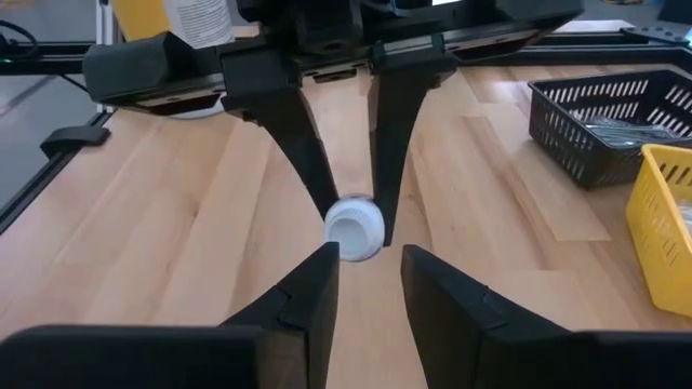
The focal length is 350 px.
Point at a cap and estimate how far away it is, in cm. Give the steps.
Pixel: (356, 228)
Edges: (353, 197), (357, 262)
Size in the image = sqrt((357 - 353)**2 + (262 - 197)**2) = 65 px
Real size ~ 2.4 cm
Distance from the camera = focal length * real size / size in the image = 350 * 2.4 / 65 = 12.9 cm
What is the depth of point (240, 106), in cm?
12.8
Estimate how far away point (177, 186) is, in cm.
30.7
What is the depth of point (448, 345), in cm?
7.1
